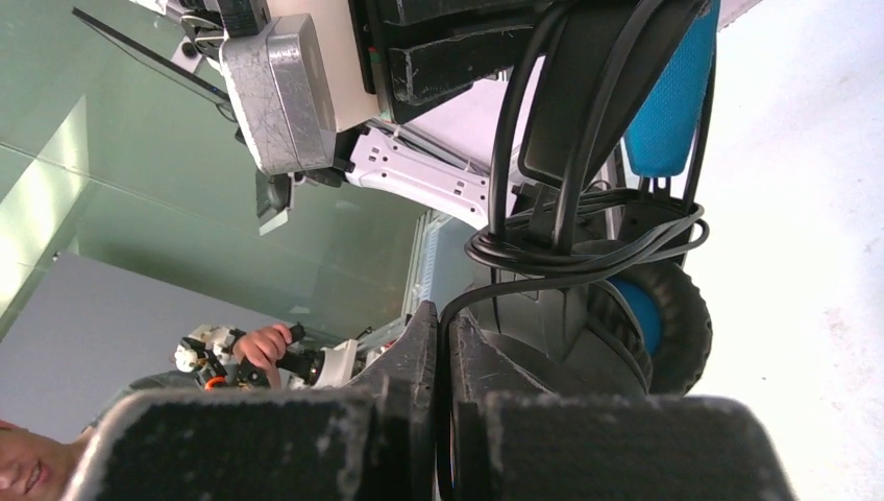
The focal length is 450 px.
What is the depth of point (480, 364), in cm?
8.7
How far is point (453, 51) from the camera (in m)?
0.17
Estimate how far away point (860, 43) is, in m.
0.41
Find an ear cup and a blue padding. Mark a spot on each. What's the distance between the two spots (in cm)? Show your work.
Ear cup: at (680, 355), depth ≈ 23.1 cm
Blue padding: at (645, 312), depth ≈ 23.4 cm
Difference across the image ≈ 2.7 cm
Depth difference = 23.4 − 23.1 = 0.3 cm
Distance = √(difference across the image² + depth difference²) = √(2.7² + 0.3²) = 2.7 cm
